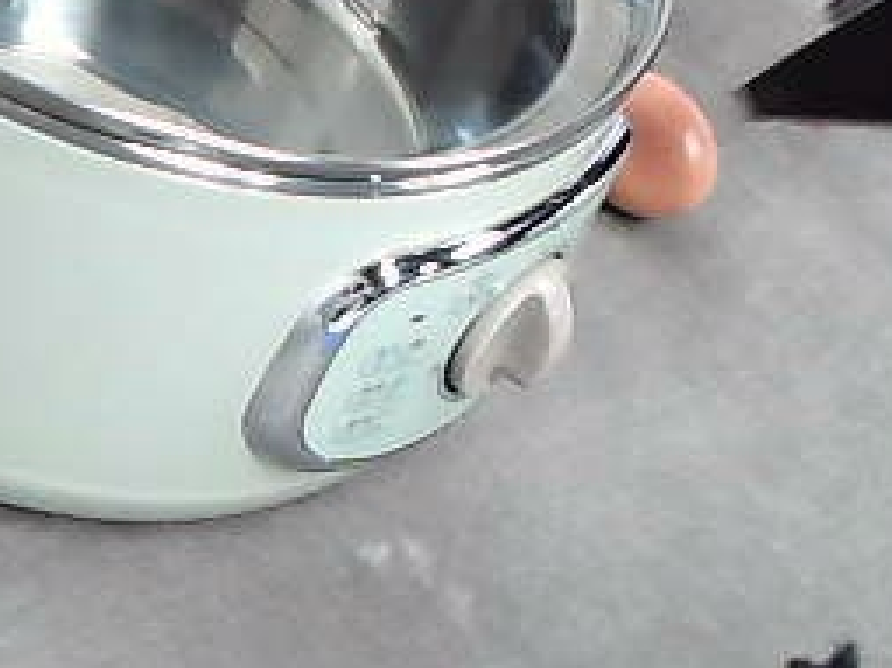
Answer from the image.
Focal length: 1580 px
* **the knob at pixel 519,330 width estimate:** 34 millimeters
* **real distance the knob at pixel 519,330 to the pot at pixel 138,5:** 177 millimeters
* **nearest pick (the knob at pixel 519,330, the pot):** The knob
